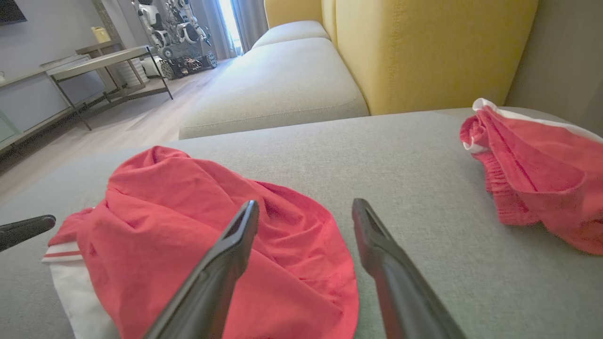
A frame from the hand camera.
measured depth of the garment near (198, 226) (mm) = 180
the yellow backrest near (424, 52) range from camera (mm) = 478
point (69, 279)-point (336, 76) closer to camera = point (69, 279)
Euclidean distance the yellow backrest near (424, 52) to point (88, 204) (mm) = 670
dist the garment near (198, 226) to the low table near (94, 61) (mm) = 2314
point (336, 76) / point (417, 228) distance (mm) = 661
depth of the low table near (94, 61) (mm) = 1669
